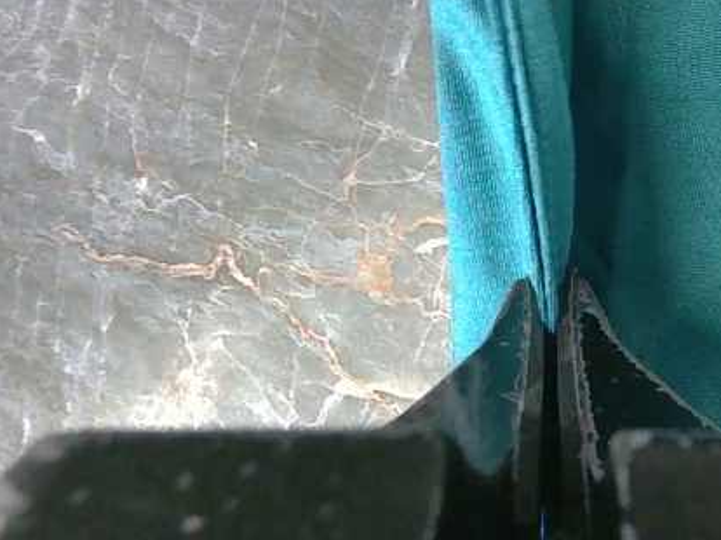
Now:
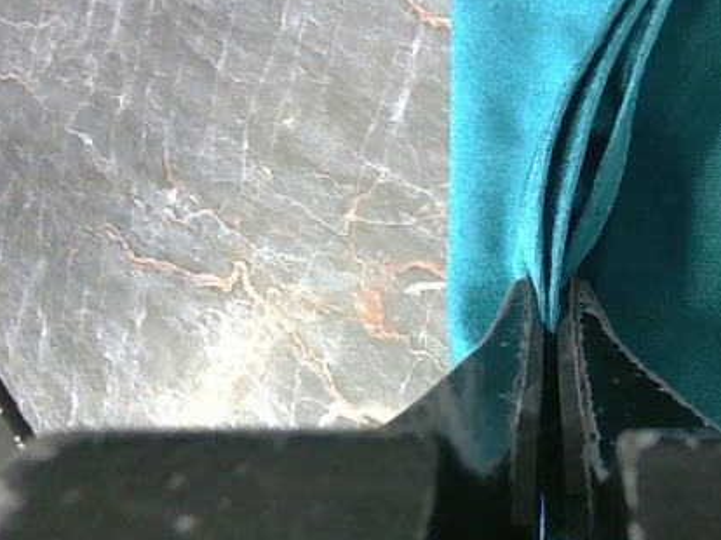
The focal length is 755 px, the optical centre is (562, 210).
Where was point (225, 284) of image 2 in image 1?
[207, 272]
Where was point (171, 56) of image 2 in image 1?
[138, 37]
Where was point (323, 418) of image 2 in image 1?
[327, 402]
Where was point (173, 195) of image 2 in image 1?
[143, 184]
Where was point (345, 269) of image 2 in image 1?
[346, 236]
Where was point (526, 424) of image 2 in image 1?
on the gripper
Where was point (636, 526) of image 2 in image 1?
on the gripper
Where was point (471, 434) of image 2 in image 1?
on the gripper
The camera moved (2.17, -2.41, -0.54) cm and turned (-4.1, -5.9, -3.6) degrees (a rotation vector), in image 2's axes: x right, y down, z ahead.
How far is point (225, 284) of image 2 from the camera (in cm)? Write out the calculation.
In image 1: (207, 272)
Lens distortion: small
Corrected for the turn = (207, 272) rotated by (4.1, 5.9, 3.6) degrees = (297, 197)
Shift in y = 197 - 284 = -87 px
Pixels from centre = 197 - 210 = -13 px
Depth = (focal length · move down - pixels from centre · move ahead) / shift = (755 · (-2.41) - (-13) · (-0.54)) / (-87) = (-1819.55 - 7.02) / (-87) = -1826.57 / (-87) = 21.0 cm
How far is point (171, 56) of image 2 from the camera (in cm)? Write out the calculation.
In image 1: (138, 37)
Lens distortion: small
Corrected for the turn = (138, 37) rotated by (4.1, 5.9, 3.6) degrees = (241, -34)
Shift in y = -34 - 56 = -90 px
Pixels from centre = -34 - 210 = -244 px
Depth = (focal length · move down - pixels from centre · move ahead) / shift = (755 · (-2.41) - (-244) · (-0.54)) / (-90) = (-1819.55 - 131.76) / (-90) = -1951.31 / (-90) = 21.7 cm
